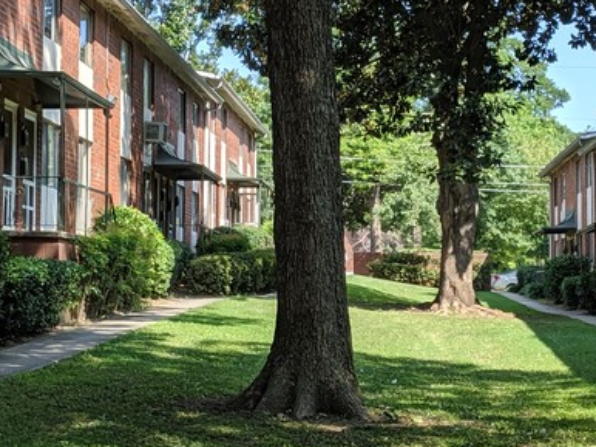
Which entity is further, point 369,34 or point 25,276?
point 369,34

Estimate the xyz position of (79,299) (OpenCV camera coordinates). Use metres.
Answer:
(-3.46, 1.20, 19.35)

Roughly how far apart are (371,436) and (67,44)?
1621 centimetres

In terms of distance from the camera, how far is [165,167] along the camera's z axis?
1229 inches

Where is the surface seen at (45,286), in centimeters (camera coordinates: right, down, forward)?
(-343, 86, 1662)

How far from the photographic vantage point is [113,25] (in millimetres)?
26945

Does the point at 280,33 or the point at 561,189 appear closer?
the point at 280,33

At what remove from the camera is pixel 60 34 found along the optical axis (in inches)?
903

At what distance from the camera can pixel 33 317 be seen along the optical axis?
641 inches

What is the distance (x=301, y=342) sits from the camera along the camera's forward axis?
9609mm

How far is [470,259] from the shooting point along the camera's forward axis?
26.2 metres

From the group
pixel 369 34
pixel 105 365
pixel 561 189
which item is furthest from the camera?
pixel 561 189

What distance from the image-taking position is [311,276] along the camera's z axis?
9.56 m

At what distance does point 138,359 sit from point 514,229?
60.4m

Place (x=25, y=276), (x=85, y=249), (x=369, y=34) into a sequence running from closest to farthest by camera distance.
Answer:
(x=25, y=276), (x=85, y=249), (x=369, y=34)

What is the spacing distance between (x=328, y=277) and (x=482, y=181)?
608 inches

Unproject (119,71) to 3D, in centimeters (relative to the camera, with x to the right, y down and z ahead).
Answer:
(-406, -345, 2766)

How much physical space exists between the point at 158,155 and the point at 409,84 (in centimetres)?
820

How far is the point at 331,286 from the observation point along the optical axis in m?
9.58

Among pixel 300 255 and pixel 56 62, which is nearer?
pixel 300 255

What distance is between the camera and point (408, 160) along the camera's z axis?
6259 cm

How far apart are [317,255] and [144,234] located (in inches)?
556

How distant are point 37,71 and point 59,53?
178 inches
